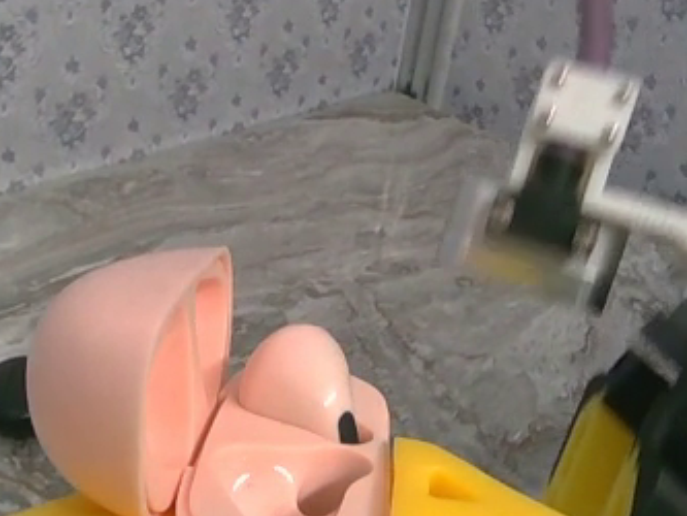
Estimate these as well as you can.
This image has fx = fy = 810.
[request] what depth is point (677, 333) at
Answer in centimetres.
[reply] 19.1
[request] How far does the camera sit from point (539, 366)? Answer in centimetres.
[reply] 52.1
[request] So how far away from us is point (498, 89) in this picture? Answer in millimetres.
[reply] 904
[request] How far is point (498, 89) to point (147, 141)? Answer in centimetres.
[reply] 40.9
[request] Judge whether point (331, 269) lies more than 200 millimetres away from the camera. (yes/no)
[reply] yes
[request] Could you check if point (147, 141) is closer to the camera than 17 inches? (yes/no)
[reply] no
